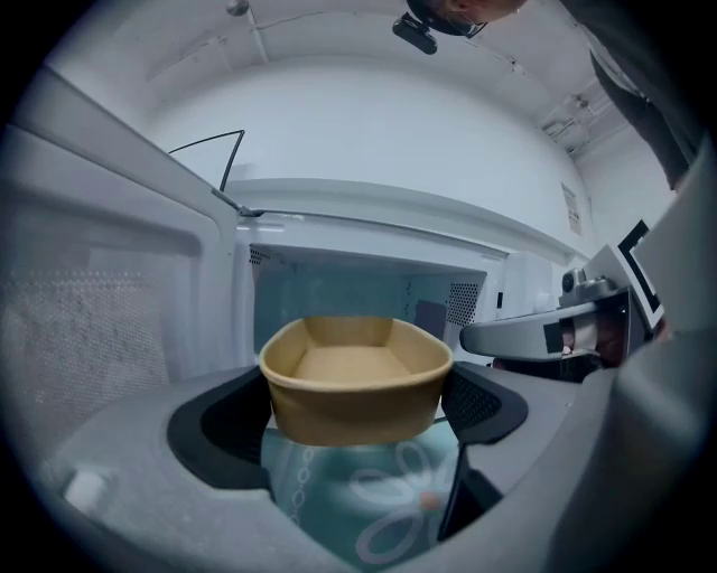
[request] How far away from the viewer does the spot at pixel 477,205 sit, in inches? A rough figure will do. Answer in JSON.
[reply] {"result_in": 35}
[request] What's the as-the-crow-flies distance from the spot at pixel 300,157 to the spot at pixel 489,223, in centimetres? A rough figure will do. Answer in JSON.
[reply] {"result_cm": 136}
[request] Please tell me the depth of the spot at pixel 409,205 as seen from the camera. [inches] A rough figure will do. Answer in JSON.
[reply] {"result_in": 39}
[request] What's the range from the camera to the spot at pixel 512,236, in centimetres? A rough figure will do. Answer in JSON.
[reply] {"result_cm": 107}
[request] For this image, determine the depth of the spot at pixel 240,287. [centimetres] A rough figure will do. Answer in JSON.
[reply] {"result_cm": 14}
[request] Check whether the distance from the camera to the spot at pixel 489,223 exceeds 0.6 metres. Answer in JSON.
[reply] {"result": true}
